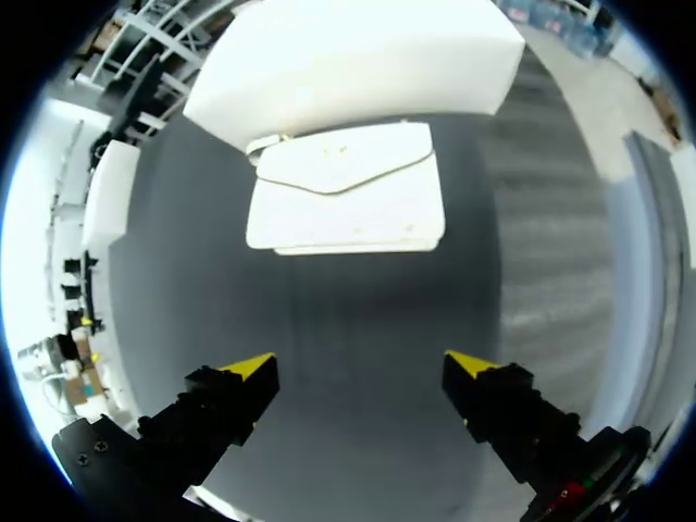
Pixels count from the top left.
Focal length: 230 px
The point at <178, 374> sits 36 cm from the camera.
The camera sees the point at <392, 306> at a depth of 25 cm.
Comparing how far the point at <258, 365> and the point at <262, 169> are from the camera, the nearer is the point at <258, 365>.
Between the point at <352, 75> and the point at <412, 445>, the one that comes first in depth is the point at <352, 75>.
